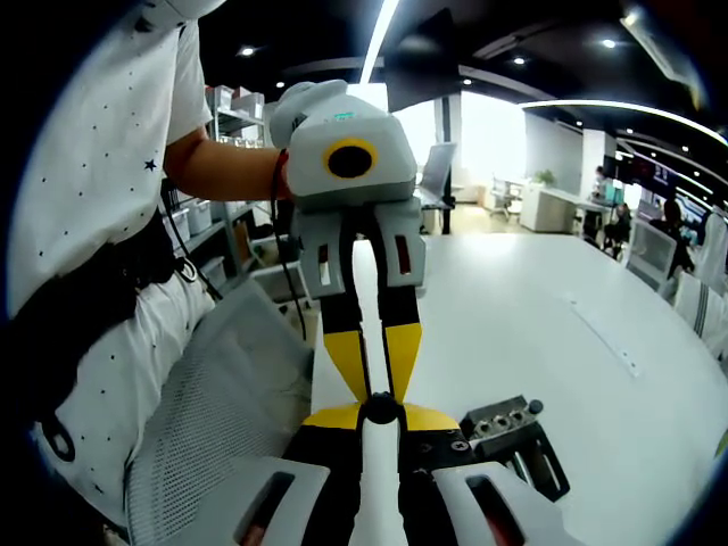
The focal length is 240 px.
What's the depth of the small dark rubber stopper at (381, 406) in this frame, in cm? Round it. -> It's roughly 12 cm from the lens.
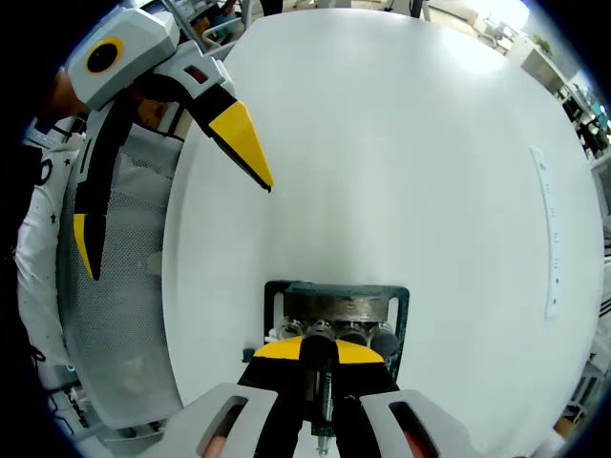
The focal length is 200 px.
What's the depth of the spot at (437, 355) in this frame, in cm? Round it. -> It's roughly 17 cm from the lens.
